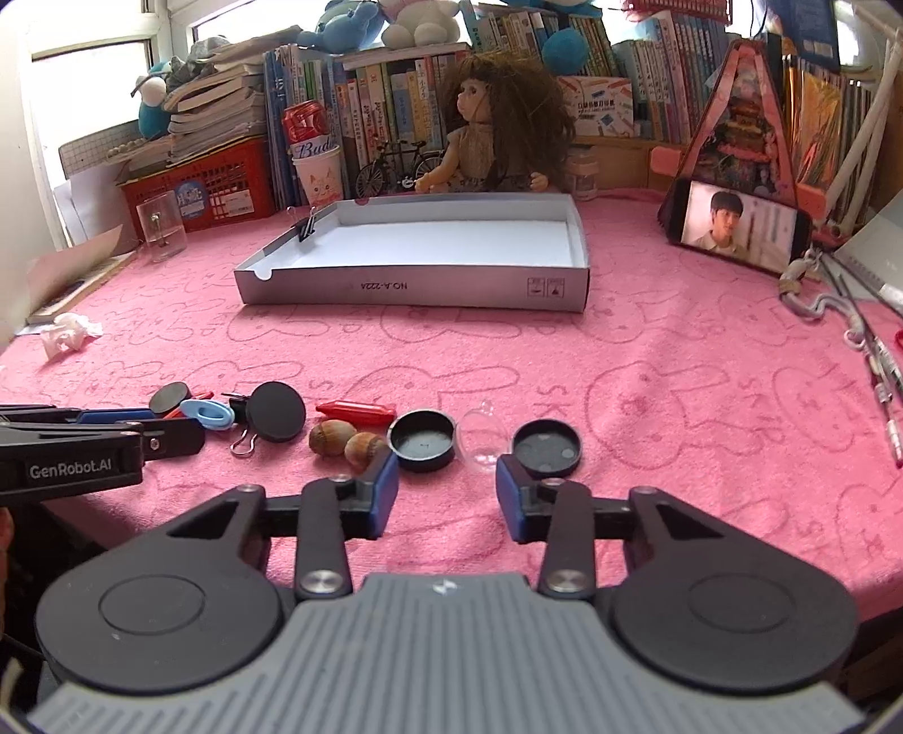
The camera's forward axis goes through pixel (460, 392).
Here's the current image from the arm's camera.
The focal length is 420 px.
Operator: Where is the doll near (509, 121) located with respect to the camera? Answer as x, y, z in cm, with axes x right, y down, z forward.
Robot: 7.8, -29.8, 46.2
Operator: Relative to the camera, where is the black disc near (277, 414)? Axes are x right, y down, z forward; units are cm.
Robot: -9.1, 2.9, 21.1
